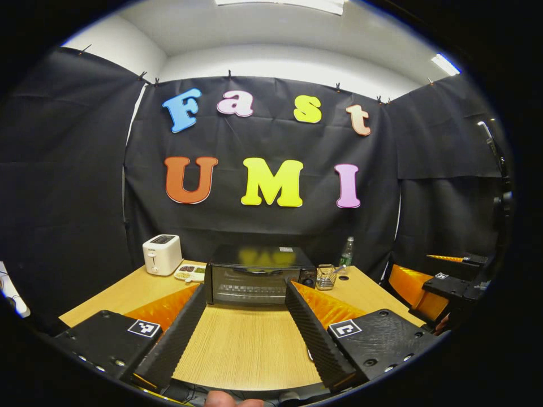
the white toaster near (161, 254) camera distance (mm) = 563
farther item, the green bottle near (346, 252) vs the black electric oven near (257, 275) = green bottle
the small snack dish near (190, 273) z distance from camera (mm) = 617
